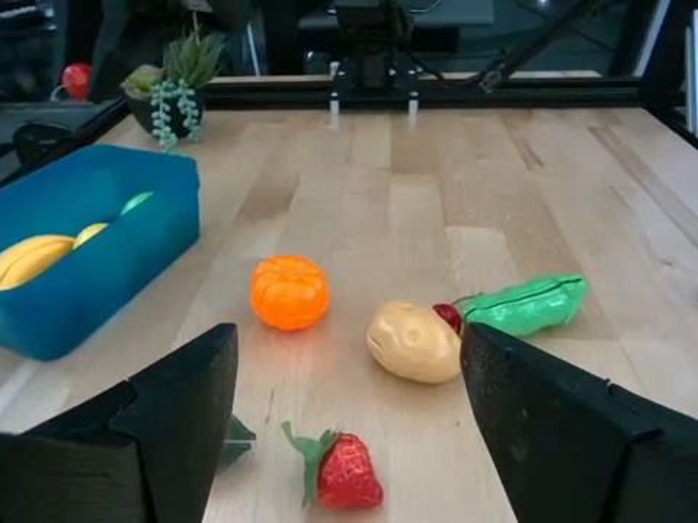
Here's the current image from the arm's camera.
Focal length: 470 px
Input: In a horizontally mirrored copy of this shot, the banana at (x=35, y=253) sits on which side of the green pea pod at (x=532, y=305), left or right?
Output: right
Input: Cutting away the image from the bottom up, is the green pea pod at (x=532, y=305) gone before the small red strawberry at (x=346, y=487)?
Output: no
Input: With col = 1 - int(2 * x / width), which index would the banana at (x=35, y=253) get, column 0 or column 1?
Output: column 1
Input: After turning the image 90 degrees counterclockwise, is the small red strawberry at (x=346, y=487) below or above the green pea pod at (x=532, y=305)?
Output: below
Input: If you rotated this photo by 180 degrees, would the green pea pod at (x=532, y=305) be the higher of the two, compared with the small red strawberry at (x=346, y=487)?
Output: no
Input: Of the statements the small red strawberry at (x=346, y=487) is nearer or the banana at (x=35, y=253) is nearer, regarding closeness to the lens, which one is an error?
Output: the banana is nearer
